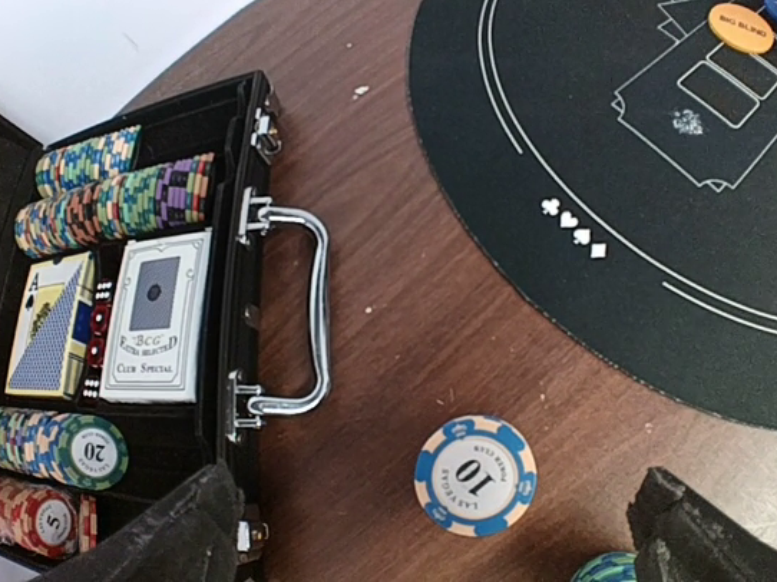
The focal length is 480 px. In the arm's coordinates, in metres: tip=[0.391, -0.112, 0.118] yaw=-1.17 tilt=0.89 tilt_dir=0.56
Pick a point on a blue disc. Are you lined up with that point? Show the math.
Blue disc: pixel (476, 475)
Where the gripper would land if lowered straight down: (467, 491)
Gap right in the picture ≈ 0.003 m
Gap up in the picture ≈ 0.005 m
Picture right, in the arm's axes = (cos(yaw), sin(yaw)) = (cos(-1.17), sin(-1.17)) = (0.390, -0.921)
Picture up, in the arm's axes = (-sin(yaw), cos(yaw)) = (0.921, 0.390)
Move = gap right × picture right + gap up × picture up = 0.003 × (0.390, -0.921) + 0.005 × (0.921, 0.390) = (0.006, -0.001) m
New position = tip + move = (0.391, -0.112) + (0.006, -0.001) = (0.397, -0.113) m
Distance to move = √(0.006² + (-0.001)²) = 0.006 m
Lined up (within 0.02 m)? 0.006 < 0.02, so yes
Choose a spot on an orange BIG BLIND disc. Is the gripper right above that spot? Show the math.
Orange BIG BLIND disc: pixel (740, 29)
Where the gripper would land if lowered straight down: (467, 491)
Gap right in the picture ≈ 0.191 m
Gap up in the picture ≈ 0.256 m
Picture right, in the arm's axes = (cos(yaw), sin(yaw)) = (cos(-1.17), sin(-1.17)) = (0.390, -0.921)
Picture up, in the arm's axes = (-sin(yaw), cos(yaw)) = (0.921, 0.390)
Move = gap right × picture right + gap up × picture up = 0.191 × (0.390, -0.921) + 0.256 × (0.921, 0.390) = (0.310, -0.076) m
New position = tip + move = (0.391, -0.112) + (0.310, -0.076) = (0.701, -0.188) m
Distance to move = √(0.310² + (-0.076)²) = 0.319 m
Lined up (within 0.02 m)? 0.319 ≥ 0.02, so no
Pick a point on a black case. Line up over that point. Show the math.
Black case: pixel (177, 119)
Where the gripper would land if lowered straight down: (467, 491)
Gap right in the picture ≈ -0.186 m
Gap up in the picture ≈ 0.205 m
Picture right, in the arm's axes = (cos(yaw), sin(yaw)) = (cos(-1.17), sin(-1.17)) = (0.390, -0.921)
Picture up, in the arm's axes = (-sin(yaw), cos(yaw)) = (0.921, 0.390)
Move = gap right × picture right + gap up × picture up = -0.186 × (0.390, -0.921) + 0.205 × (0.921, 0.390) = (0.116, 0.251) m
New position = tip + move = (0.391, -0.112) + (0.116, 0.251) = (0.507, 0.139) m
Distance to move = √(0.116² + 0.251²) = 0.277 m
Lined up before the move (within 0.02 m)? 0.277 ≥ 0.02, so no
